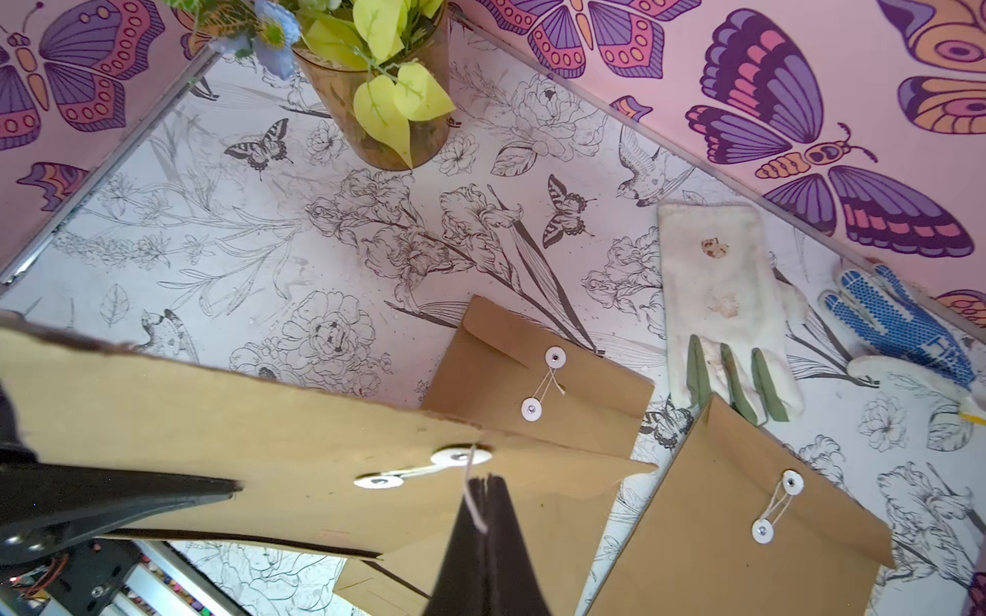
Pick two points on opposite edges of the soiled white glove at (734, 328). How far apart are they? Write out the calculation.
Real size: about 24.3 cm
Opposite edges: (727, 205), (740, 411)
Apparent size = sqrt((740 - 727)^2 + (411 - 205)^2) = 206 px
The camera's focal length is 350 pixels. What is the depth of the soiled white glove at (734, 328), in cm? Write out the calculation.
Distance = focal length * real size / apparent size = 350 * 24.3 / 206 = 41.3 cm
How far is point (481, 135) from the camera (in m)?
0.473
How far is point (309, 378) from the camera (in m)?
0.410
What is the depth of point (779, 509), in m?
0.389
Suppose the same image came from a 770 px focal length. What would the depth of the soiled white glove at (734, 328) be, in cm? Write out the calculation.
Distance = focal length * real size / apparent size = 770 * 24.3 / 206 = 90.8 cm
